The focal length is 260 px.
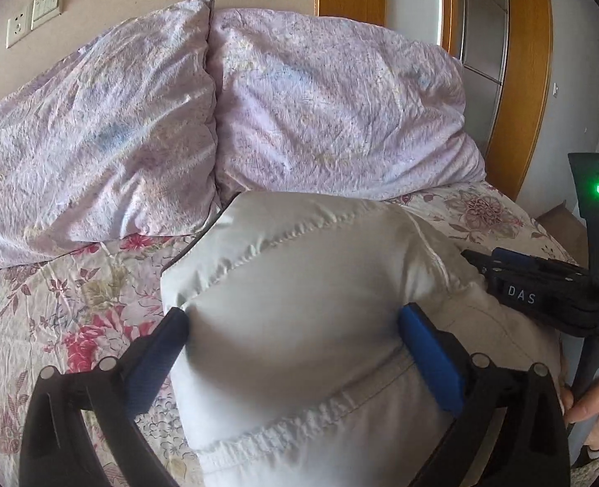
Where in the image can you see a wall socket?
(16,30)

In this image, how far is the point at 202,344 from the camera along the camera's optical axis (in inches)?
3.89

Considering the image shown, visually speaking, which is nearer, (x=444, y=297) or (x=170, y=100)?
(x=444, y=297)

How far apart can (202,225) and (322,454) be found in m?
0.304

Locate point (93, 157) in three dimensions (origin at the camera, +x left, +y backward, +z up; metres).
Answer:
(0.284, -0.249, 0.117)

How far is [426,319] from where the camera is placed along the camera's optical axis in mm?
96

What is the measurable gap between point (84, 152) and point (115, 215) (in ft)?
0.352

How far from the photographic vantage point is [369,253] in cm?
11.6

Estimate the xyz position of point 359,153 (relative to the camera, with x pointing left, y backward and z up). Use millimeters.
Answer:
(-93, -371, 140)

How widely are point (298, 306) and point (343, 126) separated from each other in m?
0.319

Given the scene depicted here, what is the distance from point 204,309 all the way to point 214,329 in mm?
11

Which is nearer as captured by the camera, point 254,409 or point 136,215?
point 254,409

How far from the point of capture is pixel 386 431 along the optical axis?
0.236ft

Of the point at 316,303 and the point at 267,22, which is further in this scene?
the point at 267,22

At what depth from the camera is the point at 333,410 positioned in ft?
0.266

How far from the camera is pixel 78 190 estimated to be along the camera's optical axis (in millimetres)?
239

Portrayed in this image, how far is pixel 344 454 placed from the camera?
0.219 feet

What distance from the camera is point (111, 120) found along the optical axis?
23.6cm
